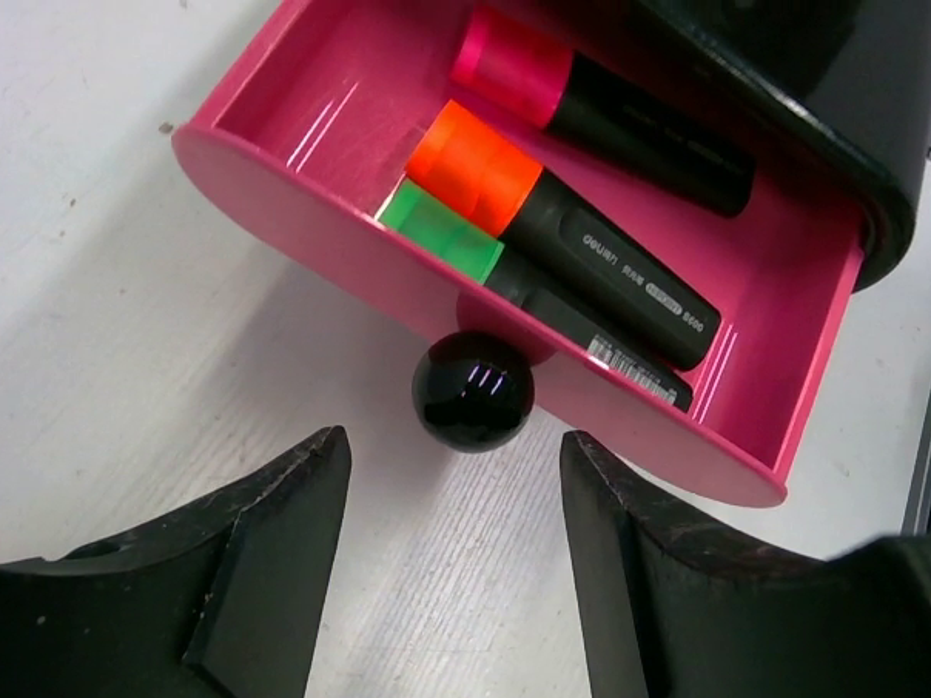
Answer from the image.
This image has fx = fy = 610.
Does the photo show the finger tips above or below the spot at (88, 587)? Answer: Above
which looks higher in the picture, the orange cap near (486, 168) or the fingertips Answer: The orange cap near (486, 168)
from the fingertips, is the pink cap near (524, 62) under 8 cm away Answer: No
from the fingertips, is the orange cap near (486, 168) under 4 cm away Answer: No
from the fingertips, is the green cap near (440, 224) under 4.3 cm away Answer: No
